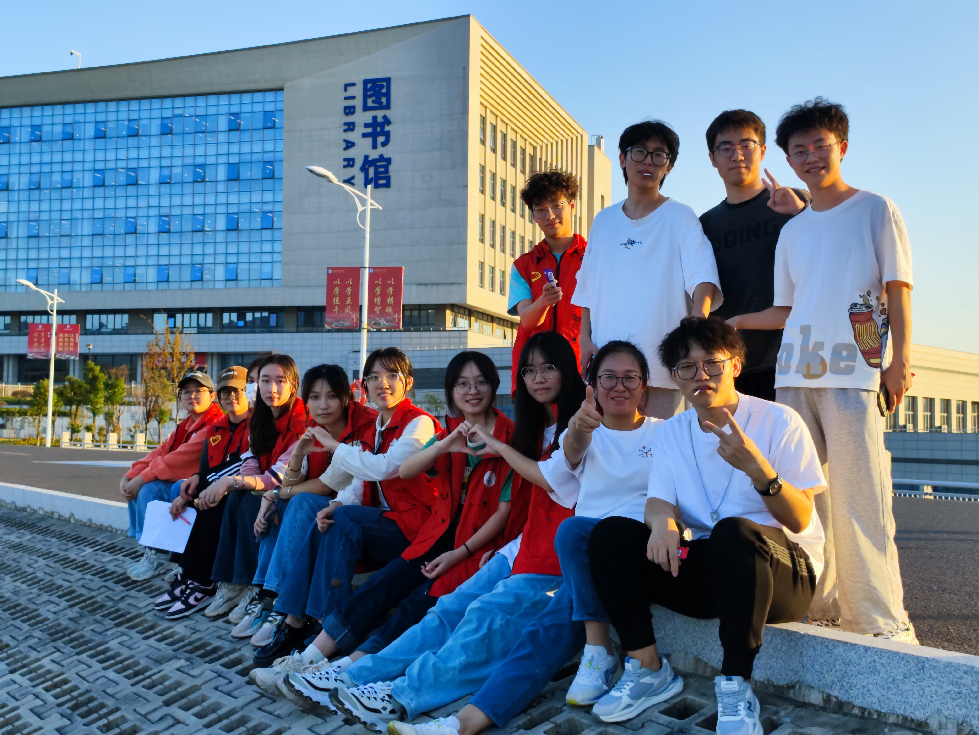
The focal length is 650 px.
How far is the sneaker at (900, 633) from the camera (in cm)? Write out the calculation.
Opposite edges: (873, 636), (909, 621)
Actual span across the line of sight ≈ 11.8 cm
Span in the image = √((909 - 873)² + (636 - 621)²) = 39 px
Distance from the camera = focal length × actual span / span in the image = 650 × 11.8 / 39 = 196.7 cm
